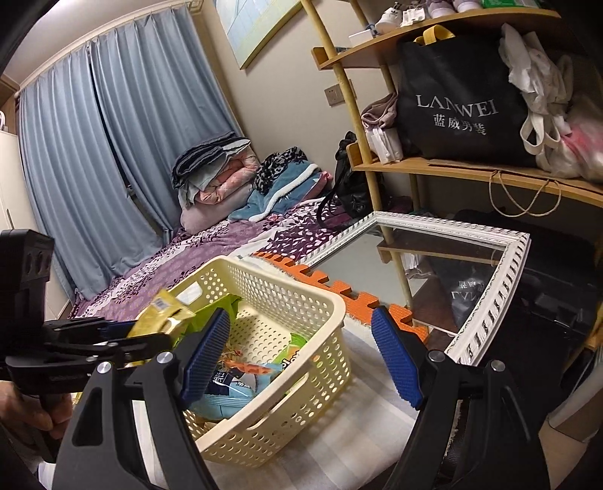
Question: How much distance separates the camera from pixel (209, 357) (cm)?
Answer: Pixel (209, 357) lies at roughly 9 centimeters from the camera.

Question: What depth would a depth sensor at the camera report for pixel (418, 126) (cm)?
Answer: The camera sees pixel (418, 126) at a depth of 42 centimeters.

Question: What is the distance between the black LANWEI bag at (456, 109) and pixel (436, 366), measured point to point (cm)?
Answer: The black LANWEI bag at (456, 109) and pixel (436, 366) sit about 45 centimeters from each other.

